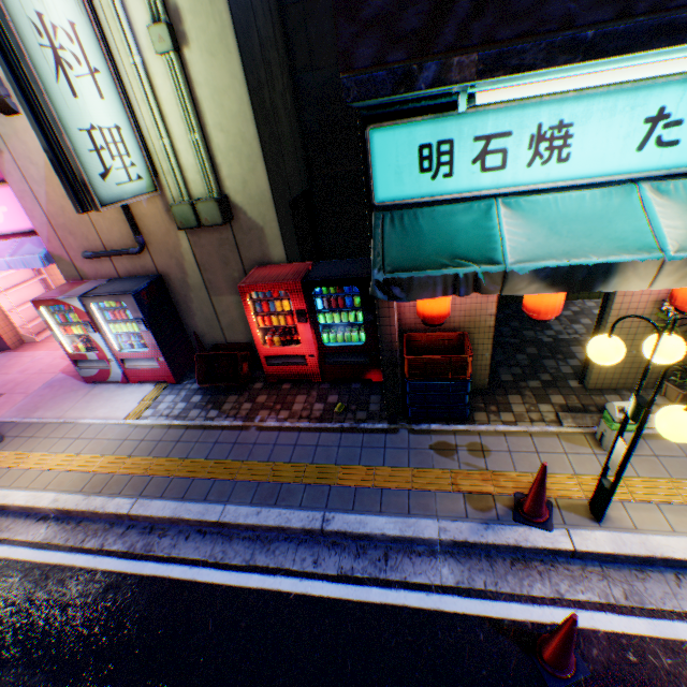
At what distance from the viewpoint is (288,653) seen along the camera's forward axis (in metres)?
3.38

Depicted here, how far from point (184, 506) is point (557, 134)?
6.08m

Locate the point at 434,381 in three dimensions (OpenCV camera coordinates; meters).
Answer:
(1.31, 0.55, 4.95)

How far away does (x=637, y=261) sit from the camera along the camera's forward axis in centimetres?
302

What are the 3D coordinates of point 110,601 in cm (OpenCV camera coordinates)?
(-272, 300, 400)

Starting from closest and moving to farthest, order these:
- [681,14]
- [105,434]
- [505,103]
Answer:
[681,14], [505,103], [105,434]

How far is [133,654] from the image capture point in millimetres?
3539

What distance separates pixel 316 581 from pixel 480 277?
3744 mm

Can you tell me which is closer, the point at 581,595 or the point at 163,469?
the point at 581,595

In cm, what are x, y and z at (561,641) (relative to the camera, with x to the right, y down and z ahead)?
(179, 244, 281)

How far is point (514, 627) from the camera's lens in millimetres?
3305

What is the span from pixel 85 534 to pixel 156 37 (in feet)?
22.6

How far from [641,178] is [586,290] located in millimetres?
1269

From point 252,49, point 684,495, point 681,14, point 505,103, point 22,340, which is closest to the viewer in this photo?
point 681,14

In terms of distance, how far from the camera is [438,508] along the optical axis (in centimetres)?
418

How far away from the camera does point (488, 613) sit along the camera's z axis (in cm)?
342

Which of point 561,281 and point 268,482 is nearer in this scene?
point 561,281

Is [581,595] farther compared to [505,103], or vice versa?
[581,595]

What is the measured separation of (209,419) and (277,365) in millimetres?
1525

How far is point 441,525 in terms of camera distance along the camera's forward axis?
4004mm

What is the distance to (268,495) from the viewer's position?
4656 mm

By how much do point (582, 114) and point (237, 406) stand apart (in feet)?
20.2

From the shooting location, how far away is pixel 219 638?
3555 millimetres
